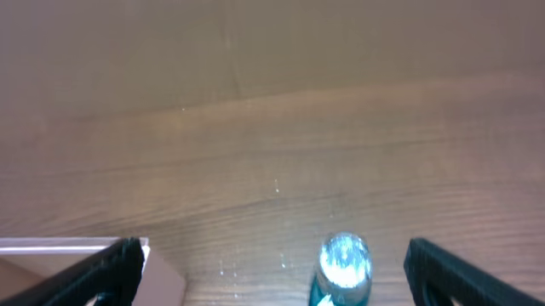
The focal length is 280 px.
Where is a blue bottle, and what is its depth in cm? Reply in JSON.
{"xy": [346, 263], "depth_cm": 15.6}
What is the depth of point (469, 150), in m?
0.404
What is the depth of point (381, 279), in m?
0.307
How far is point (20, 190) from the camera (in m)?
0.483
